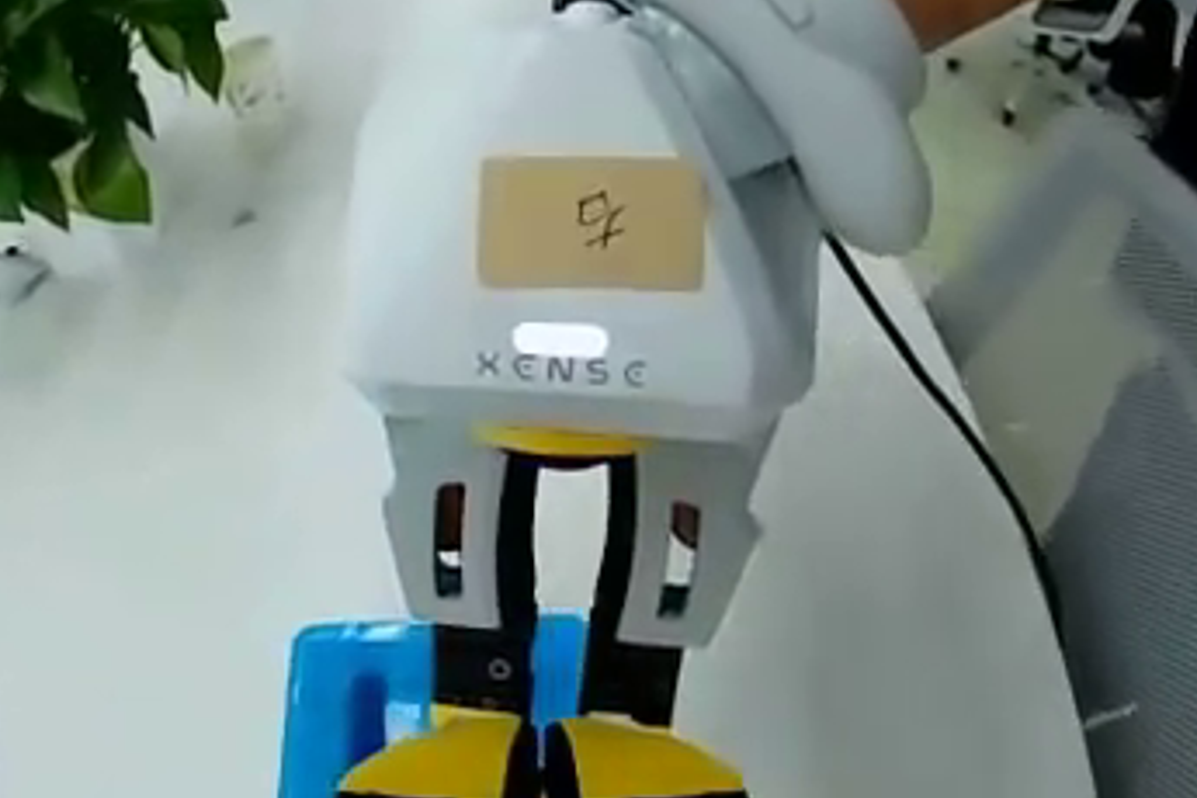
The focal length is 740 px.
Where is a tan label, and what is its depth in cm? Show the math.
Position in the image: (563, 220)
Edges: (480, 223), (702, 223)
Apparent span = 702 - 480 = 222 px
Real span: about 2.5 cm
Depth = focal length * real span / apparent span = 740 * 2.5 / 222 = 8.3 cm
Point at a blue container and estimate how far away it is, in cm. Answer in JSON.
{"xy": [362, 678], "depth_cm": 30.7}
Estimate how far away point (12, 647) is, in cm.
34.1
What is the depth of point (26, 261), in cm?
55.5
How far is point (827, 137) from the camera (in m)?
0.08
